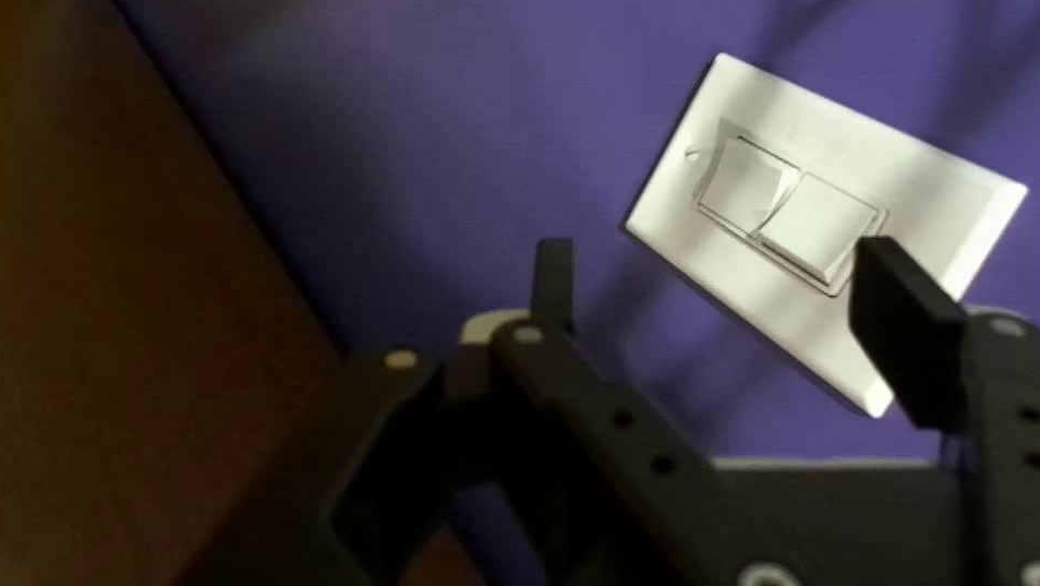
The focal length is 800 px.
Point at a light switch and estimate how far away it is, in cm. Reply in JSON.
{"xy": [910, 170], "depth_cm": 24.2}
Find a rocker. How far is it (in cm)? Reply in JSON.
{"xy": [818, 227], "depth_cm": 25.7}
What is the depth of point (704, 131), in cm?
29.9
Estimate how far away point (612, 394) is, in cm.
10.1
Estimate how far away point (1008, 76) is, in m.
0.233
